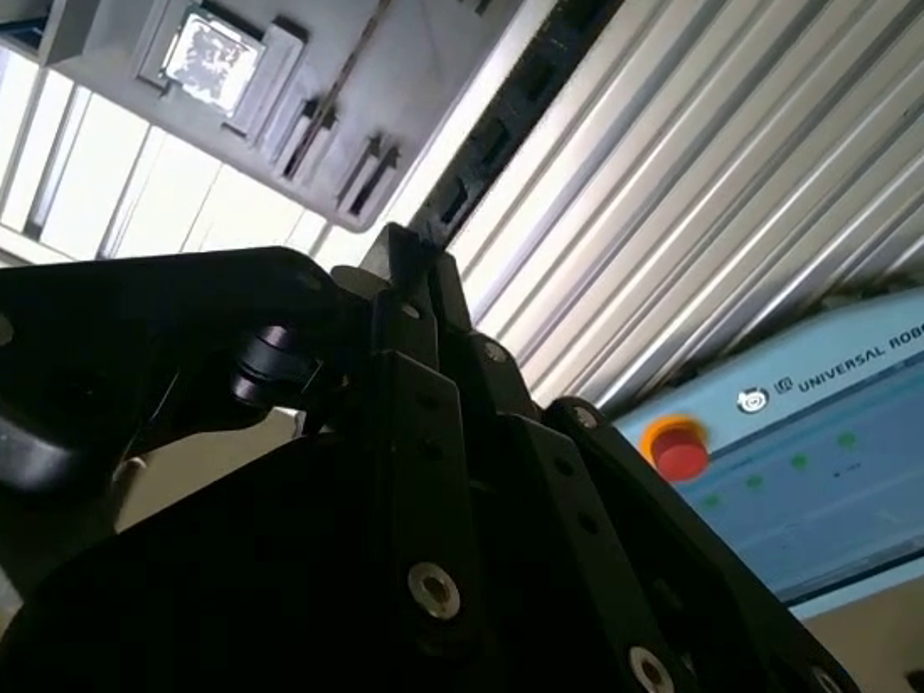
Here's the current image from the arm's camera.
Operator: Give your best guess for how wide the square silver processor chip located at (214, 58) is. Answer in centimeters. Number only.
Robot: 3.6
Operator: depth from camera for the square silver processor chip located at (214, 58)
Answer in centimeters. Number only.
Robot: 29.5
